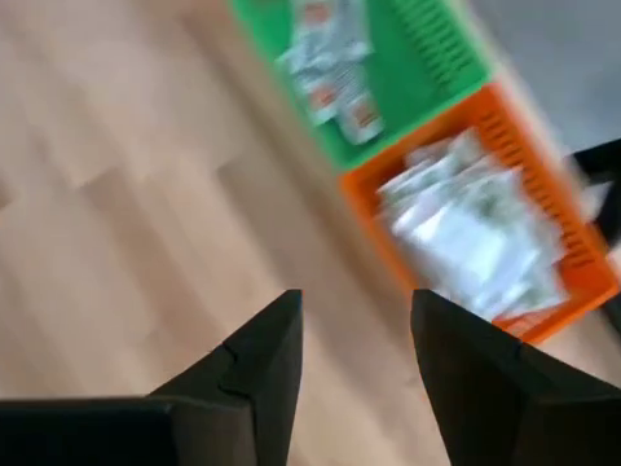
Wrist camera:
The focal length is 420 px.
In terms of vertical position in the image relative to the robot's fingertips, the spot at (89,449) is further down.
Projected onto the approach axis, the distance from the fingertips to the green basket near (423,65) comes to 227 mm.
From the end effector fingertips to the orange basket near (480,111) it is 207 mm.
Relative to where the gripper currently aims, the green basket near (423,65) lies 60 mm to the right and 63 mm up.
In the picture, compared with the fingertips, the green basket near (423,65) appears higher.
